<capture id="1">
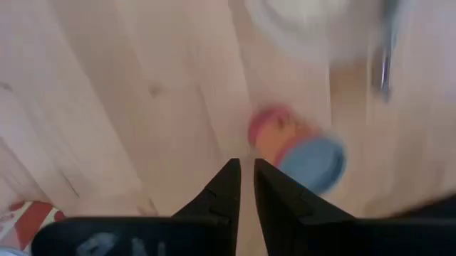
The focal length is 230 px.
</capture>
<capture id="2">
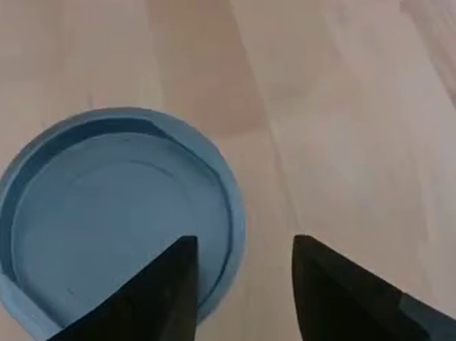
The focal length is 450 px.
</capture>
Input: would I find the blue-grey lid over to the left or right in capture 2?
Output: left
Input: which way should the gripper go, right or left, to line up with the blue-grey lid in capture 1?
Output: right
